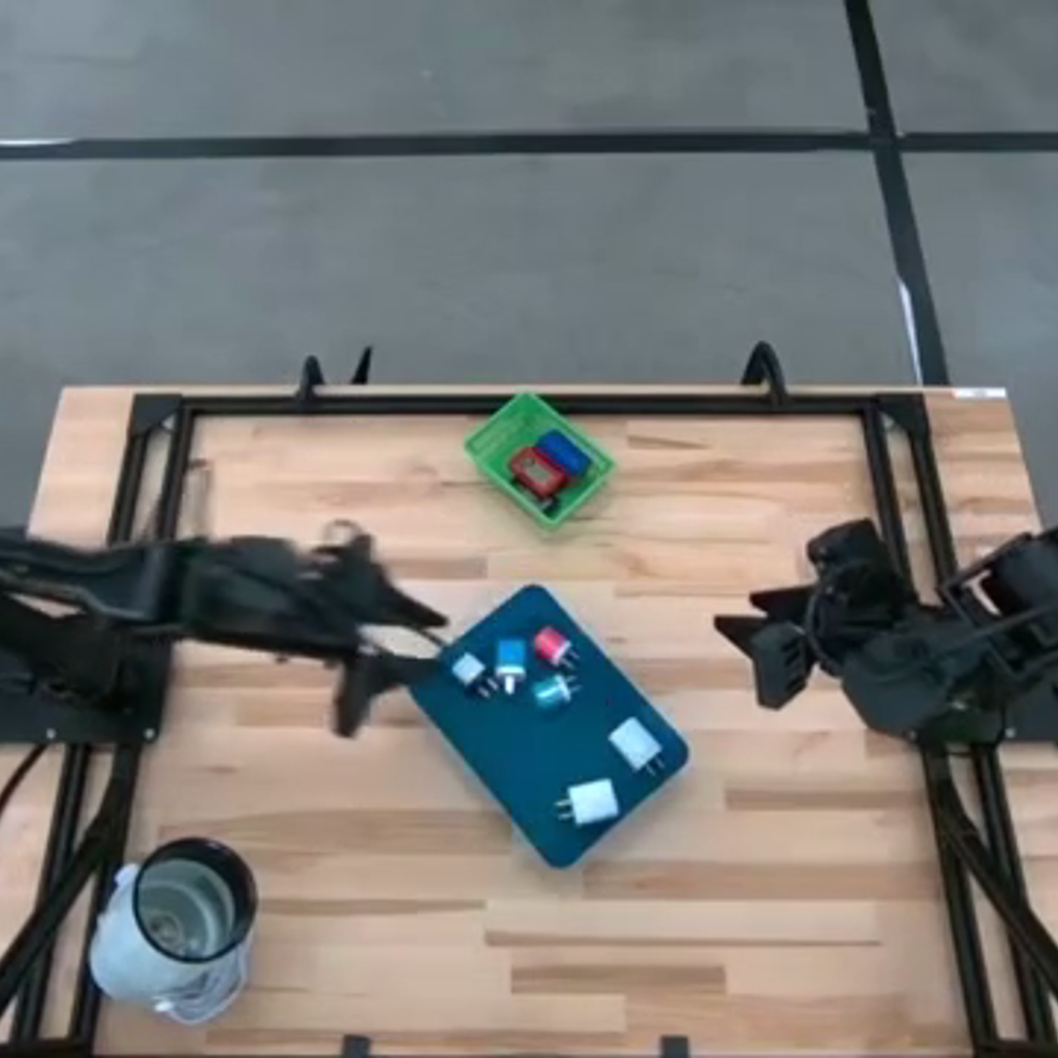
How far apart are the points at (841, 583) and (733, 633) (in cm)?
11.7
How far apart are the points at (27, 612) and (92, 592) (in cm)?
19.4
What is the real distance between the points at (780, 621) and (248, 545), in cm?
38.8
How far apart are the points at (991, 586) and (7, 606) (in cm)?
79.3
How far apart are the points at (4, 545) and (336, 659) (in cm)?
26.6
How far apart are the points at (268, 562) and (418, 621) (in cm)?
19.1
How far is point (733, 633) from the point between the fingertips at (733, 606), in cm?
4.1
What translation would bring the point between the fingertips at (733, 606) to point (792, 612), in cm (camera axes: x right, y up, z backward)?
4.7, -0.4, 0.6
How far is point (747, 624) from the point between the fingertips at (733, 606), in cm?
5.8
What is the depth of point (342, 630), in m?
0.753
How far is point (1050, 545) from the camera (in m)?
0.582
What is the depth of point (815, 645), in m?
0.680
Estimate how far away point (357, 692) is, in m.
0.735
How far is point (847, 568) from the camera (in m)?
0.633
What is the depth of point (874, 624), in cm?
65.7
